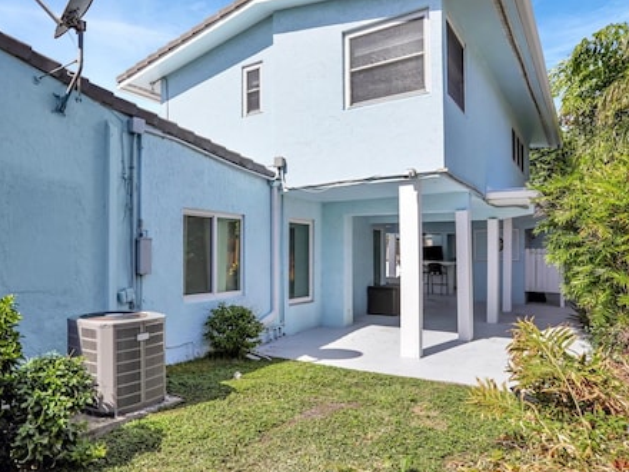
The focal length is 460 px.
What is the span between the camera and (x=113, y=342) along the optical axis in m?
5.25

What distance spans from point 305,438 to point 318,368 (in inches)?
122

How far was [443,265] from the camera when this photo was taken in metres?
21.6

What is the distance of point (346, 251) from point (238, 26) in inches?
248

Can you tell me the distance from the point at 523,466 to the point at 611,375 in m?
2.16

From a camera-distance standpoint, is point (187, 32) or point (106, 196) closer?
point (106, 196)

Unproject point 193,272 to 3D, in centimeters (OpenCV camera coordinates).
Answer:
(-233, 70, 870)

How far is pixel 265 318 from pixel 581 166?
774 centimetres

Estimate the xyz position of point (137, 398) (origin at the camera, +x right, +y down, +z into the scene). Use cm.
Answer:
(-217, 199, 553)

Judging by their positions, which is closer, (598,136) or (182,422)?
(182,422)

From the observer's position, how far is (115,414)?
5273mm

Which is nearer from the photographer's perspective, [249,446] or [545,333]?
[249,446]

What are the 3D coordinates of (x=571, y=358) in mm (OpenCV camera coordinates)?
(2908, 1392, 5633)

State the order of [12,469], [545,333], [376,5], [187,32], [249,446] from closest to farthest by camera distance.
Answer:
[12,469] → [249,446] → [545,333] → [376,5] → [187,32]

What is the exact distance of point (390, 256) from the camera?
1026 inches

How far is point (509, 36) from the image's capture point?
10.5m

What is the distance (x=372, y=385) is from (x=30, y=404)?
481cm

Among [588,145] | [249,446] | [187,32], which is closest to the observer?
[249,446]

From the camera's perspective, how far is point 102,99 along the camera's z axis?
22.4 ft

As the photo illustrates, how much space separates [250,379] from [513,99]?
13.2 metres

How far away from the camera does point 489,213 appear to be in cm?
1479

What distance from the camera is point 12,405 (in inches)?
157

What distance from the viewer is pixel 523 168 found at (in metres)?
20.9
